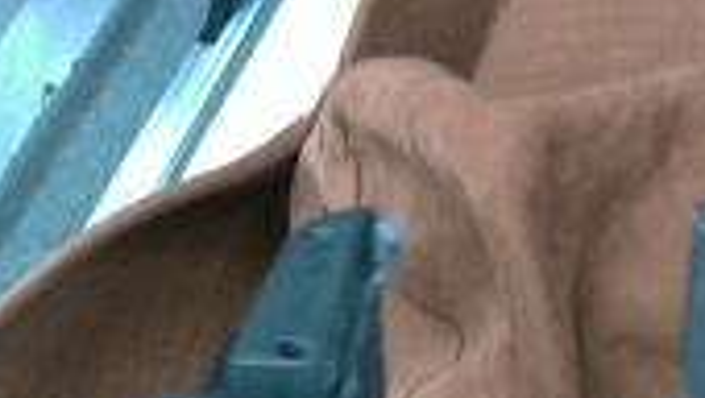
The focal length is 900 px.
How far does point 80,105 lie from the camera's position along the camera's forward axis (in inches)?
59.20

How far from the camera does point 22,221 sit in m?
1.433

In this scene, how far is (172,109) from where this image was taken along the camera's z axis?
4.589 feet

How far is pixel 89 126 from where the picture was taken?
1.473 metres

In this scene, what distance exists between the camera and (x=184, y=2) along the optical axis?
1528 mm

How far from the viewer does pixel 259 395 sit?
77 millimetres

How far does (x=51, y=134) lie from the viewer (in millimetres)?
1494
